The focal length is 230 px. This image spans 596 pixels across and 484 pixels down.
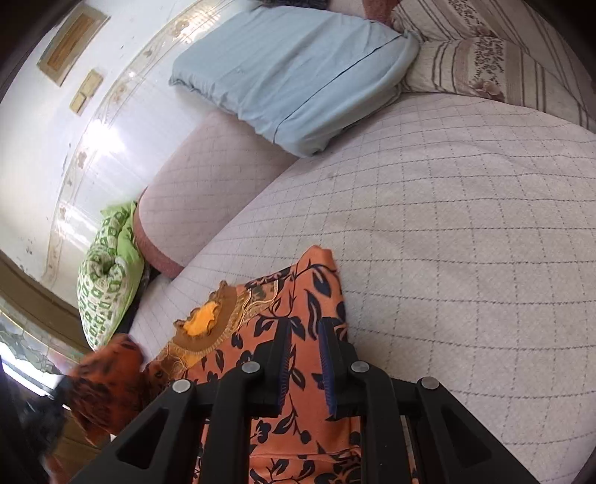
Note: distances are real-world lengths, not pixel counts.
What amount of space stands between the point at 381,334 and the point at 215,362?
0.209 metres

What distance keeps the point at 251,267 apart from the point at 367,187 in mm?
200

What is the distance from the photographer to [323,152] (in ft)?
1.300

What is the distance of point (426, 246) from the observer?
189 mm

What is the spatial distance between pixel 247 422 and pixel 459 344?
0.510ft

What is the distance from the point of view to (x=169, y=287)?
56.3 centimetres

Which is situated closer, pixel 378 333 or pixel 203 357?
pixel 378 333

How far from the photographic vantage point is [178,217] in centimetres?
50.5

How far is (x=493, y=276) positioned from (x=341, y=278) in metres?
0.149

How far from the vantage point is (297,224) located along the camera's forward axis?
0.326m

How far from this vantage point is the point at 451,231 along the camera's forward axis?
0.178 meters

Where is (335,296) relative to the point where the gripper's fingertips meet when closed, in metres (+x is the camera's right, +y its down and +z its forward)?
(0.027, -0.007, 0.061)

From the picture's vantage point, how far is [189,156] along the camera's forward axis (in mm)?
465

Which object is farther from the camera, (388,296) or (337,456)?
(388,296)

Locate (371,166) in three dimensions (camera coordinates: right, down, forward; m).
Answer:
(0.095, -0.130, 0.286)

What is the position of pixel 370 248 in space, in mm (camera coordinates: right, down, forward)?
(70, -14, 230)

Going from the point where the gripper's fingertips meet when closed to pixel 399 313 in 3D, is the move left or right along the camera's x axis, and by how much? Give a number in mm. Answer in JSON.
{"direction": "right", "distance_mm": 82}

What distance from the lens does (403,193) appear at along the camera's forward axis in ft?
0.763

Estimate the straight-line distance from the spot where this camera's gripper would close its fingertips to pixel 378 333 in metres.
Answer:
0.086

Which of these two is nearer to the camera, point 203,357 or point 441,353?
point 441,353

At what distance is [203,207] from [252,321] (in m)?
0.364

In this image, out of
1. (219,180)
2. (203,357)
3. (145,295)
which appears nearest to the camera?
(203,357)

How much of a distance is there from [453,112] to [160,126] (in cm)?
83.3

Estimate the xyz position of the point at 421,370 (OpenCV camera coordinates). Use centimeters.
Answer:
(9.1, 8.2, 14.2)

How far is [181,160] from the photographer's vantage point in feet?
1.555

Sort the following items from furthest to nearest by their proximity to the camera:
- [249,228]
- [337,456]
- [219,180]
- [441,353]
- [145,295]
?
1. [145,295]
2. [219,180]
3. [249,228]
4. [441,353]
5. [337,456]

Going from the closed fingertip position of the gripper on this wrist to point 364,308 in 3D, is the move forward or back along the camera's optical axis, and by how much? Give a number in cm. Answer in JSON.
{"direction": "forward", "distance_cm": 7.2}
